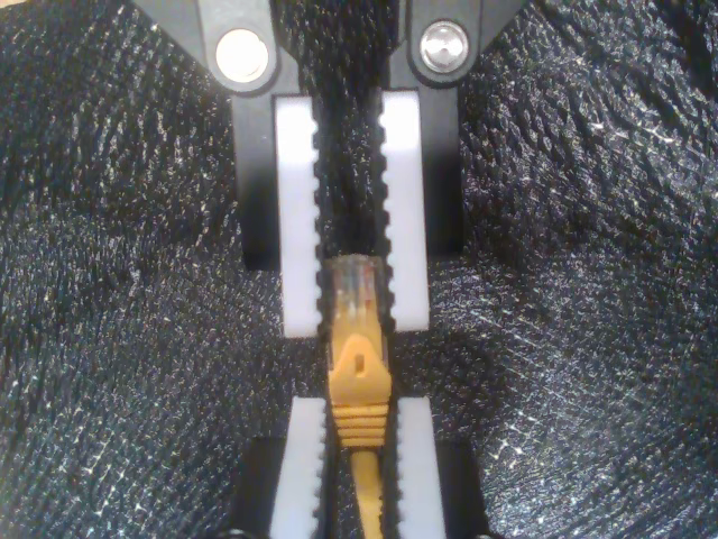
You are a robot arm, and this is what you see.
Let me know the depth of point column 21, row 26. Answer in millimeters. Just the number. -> 435
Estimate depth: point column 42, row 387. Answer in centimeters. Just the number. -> 41
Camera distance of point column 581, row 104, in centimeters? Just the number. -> 39
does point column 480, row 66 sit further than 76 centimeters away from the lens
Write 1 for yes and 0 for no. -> 0
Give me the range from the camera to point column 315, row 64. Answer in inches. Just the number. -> 16
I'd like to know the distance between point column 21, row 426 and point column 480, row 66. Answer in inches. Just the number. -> 14
